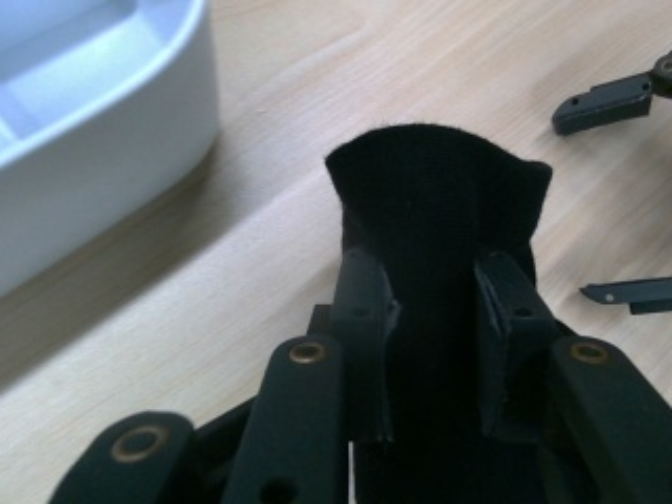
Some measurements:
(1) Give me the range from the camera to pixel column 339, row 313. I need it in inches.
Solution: 3.1 in.
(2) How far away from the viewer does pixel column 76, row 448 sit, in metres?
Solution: 0.156 m.
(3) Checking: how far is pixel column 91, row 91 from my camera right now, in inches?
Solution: 6.8 in.
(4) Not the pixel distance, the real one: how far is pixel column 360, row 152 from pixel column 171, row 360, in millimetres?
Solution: 112 mm.
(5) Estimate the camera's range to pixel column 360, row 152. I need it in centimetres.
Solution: 9.1 cm.
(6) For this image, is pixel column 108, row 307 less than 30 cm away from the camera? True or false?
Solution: True.
